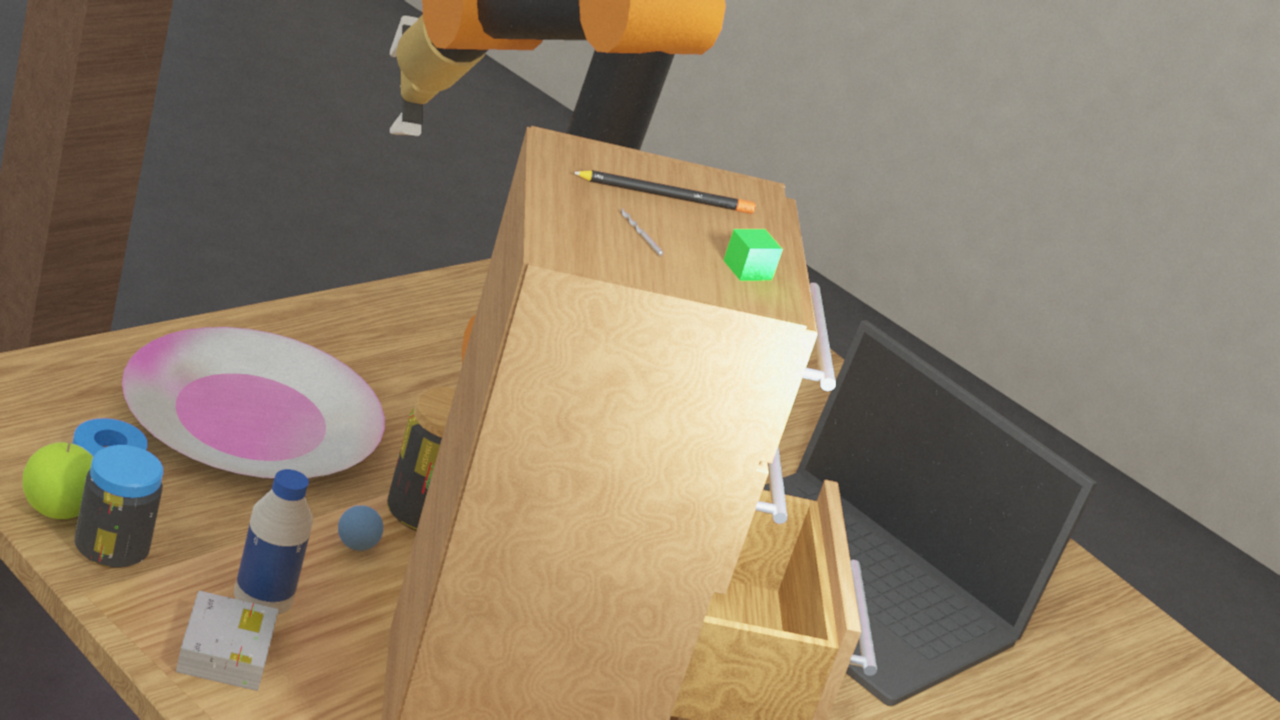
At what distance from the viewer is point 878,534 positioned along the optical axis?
2.704 metres

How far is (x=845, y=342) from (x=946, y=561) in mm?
2386

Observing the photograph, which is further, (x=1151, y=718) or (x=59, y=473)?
(x=1151, y=718)

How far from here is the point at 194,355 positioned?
8.683 feet

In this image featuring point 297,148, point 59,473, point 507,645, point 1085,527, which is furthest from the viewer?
point 297,148

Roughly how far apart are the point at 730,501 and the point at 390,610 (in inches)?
19.15

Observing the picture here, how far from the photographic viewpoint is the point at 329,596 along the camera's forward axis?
239.3 centimetres

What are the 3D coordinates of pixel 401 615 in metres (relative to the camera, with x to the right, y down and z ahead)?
(-0.208, 0.223, 2.289)

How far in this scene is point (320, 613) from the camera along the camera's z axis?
7.769 feet

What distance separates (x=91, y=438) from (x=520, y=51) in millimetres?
3251

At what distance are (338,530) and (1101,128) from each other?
2.613 meters

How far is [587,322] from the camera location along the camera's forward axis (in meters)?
1.947

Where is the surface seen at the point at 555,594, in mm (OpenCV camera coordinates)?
(-67, 186, 2077)

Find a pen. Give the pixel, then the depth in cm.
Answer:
[668,191], 206.6 cm

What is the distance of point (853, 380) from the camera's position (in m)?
2.702

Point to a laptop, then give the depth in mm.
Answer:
[936,514], 2655 mm

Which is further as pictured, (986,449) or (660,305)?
(986,449)

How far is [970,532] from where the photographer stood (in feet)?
8.630

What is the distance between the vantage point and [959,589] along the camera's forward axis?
2648mm
